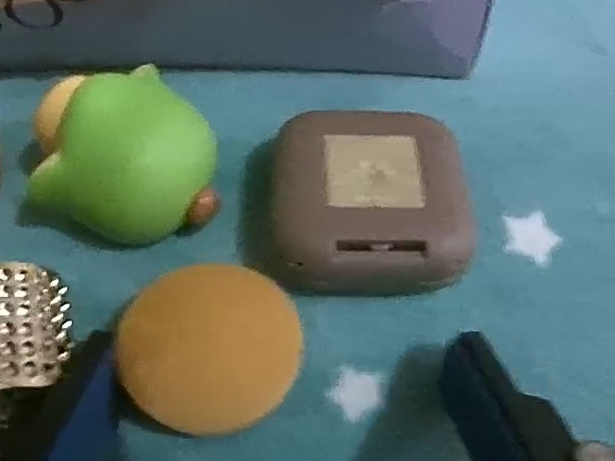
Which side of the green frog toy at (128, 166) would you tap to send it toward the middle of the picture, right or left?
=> Left.
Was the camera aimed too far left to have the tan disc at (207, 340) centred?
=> No.
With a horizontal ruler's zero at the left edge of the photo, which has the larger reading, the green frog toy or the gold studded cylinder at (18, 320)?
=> The green frog toy.
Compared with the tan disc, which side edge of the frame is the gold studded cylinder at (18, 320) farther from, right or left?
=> Right.
